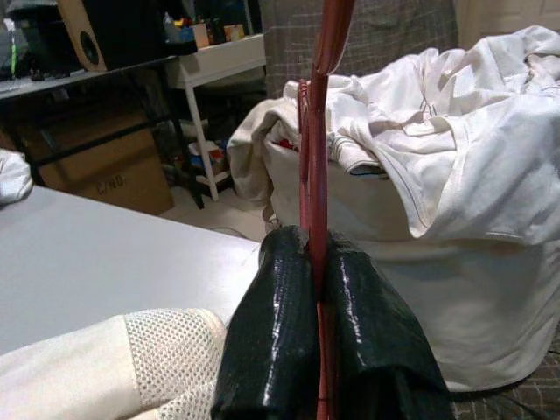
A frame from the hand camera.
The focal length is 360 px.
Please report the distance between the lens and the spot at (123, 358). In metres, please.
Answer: ~0.152 metres.
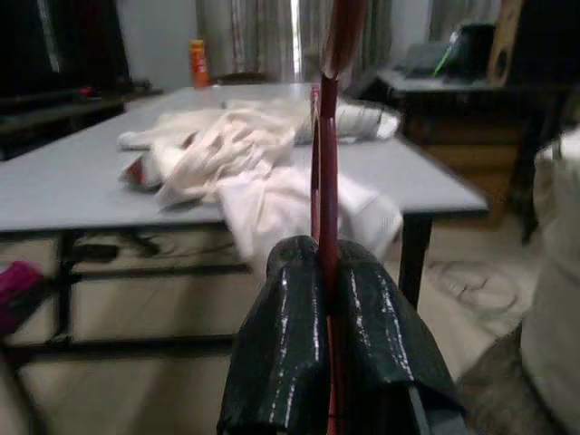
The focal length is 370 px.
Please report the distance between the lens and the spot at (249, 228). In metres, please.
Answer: ~0.366 metres.
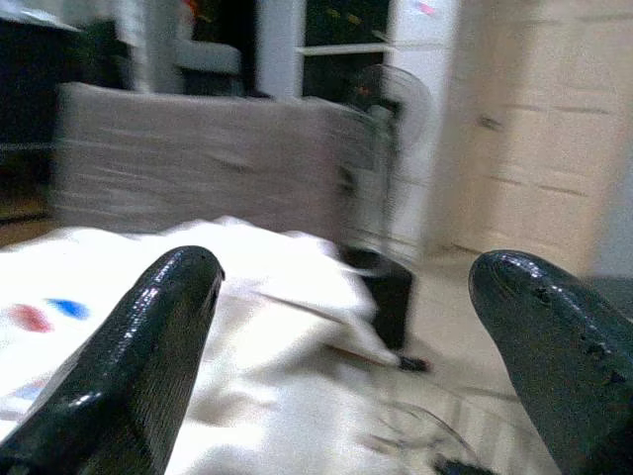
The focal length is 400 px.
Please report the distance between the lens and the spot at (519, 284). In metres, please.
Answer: ~0.083 metres.
